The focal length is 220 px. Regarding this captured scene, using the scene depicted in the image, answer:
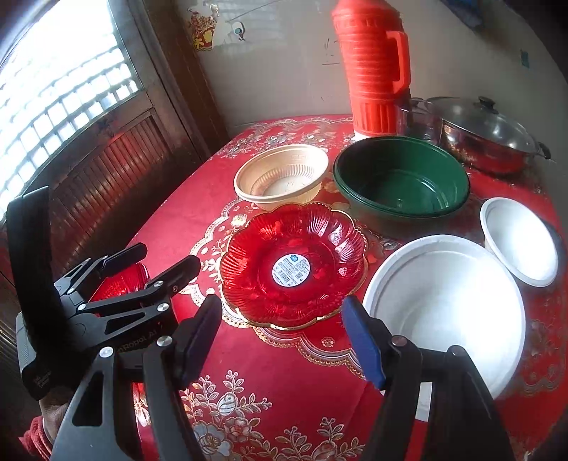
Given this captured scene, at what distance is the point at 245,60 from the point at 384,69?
48.2 centimetres

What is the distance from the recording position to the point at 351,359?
0.549 ft

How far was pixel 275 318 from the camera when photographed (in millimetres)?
195

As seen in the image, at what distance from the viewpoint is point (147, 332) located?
0.095 m

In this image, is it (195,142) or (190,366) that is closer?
(190,366)

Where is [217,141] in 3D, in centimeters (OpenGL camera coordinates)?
(-25.0, 38.5, -77.0)

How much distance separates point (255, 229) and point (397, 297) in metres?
0.187

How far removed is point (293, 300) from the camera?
22.3 cm

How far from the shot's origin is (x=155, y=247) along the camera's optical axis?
0.357m

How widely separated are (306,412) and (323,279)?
0.137 metres

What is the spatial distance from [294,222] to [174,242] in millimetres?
216

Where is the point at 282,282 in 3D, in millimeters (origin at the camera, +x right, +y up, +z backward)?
(1, -47, -239)

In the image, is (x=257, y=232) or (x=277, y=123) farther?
(x=277, y=123)

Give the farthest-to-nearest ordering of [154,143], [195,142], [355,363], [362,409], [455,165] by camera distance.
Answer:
1. [195,142]
2. [154,143]
3. [455,165]
4. [355,363]
5. [362,409]

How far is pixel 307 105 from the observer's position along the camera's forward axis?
567mm

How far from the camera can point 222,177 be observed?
44.9cm

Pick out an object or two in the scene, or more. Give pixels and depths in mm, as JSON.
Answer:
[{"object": "sticker", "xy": [292, 270], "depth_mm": 246}]

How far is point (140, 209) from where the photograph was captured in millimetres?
605
